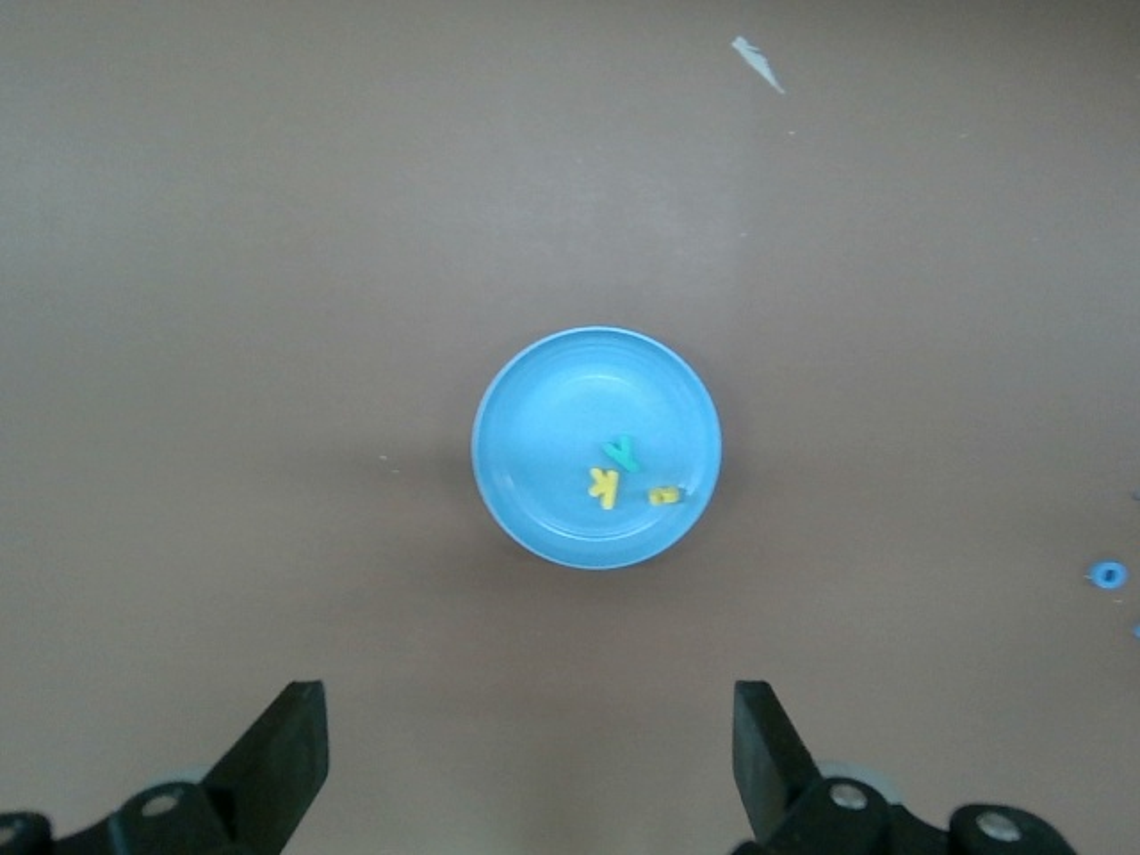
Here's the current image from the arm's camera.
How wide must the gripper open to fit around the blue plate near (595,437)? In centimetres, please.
20 cm

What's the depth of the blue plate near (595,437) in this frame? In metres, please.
0.57 m

